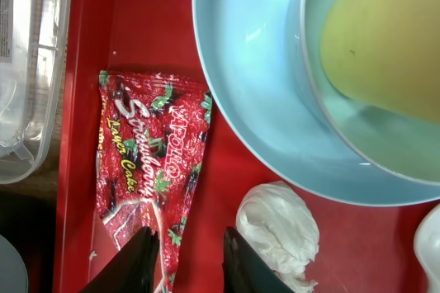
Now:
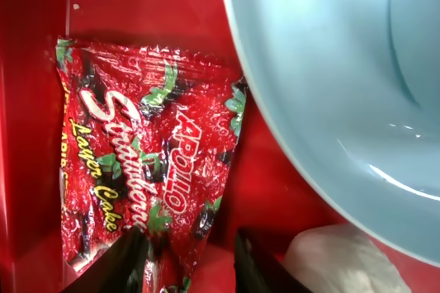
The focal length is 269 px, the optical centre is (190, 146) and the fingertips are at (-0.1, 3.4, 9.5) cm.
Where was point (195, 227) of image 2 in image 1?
[186, 184]
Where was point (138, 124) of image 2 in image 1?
[148, 120]
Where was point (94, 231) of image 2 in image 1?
[119, 192]
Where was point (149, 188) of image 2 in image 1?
[154, 162]
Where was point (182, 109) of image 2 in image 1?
[175, 109]
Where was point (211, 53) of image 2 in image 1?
[191, 76]
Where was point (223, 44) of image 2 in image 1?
[198, 70]
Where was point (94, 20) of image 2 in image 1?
[123, 59]
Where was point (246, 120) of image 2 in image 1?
[213, 117]
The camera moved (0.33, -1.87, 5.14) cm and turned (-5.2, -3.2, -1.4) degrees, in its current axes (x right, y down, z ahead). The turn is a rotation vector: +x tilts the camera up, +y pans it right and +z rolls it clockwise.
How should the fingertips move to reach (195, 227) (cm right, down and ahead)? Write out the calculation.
Same point in image 1: (186, 184)
Lens distortion: small
Corrected for the turn = (186, 184) rotated by (5.2, 3.2, 1.4) degrees = (200, 159)
Disparity in y = 159 - 227 = -68 px
Pixels from centre = 159 - 146 = 13 px
Depth = (focal length * move down - pixels from centre * move ahead) / disparity = (269 * (-1.87) - 13 * 5.14) / (-68) = (-503.03 - 66.82) / (-68) = -569.85 / (-68) = 8.4 cm
Right of the camera = (x - centre x) * depth / focal length = (195 - 190) * 8.4 / 269 = 0.2 cm
Down from the camera = (y - centre y) * depth / focal length = (227 - 146) * 8.4 / 269 = 2.5 cm
From the fingertips = (right, down, depth) - fingertips = (0.2, 2.5, 8.4) - (-0.1, 3.4, 9.5) = (0.3, -0.9, -1.1) cm
Would closing now pinch that exact spot? maybe
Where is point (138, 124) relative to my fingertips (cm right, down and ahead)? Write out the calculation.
Same point in image 1: (148, 120)
Lens distortion: small
Corrected for the turn = (148, 120) rotated by (5.2, 3.2, 1.4) degrees = (164, 94)
Disparity in y = 94 - 124 = -30 px
Pixels from centre = 94 - 146 = -52 px
Depth = (focal length * move down - pixels from centre * move ahead) / disparity = (269 * (-1.87) - (-52) * 5.14) / (-30) = (-503.03 - (-267.28)) / (-30) = -235.75 / (-30) = 7.9 cm
Right of the camera = (x - centre x) * depth / focal length = (138 - 190) * 7.9 / 269 = -1.5 cm
Down from the camera = (y - centre y) * depth / focal length = (124 - 146) * 7.9 / 269 = -0.6 cm
From the fingertips = (right, down, depth) - fingertips = (-1.5, -0.6, 7.9) - (-0.1, 3.4, 9.5) = (-1.4, -4.0, -1.6) cm
Would closing now pinch that exact spot? no
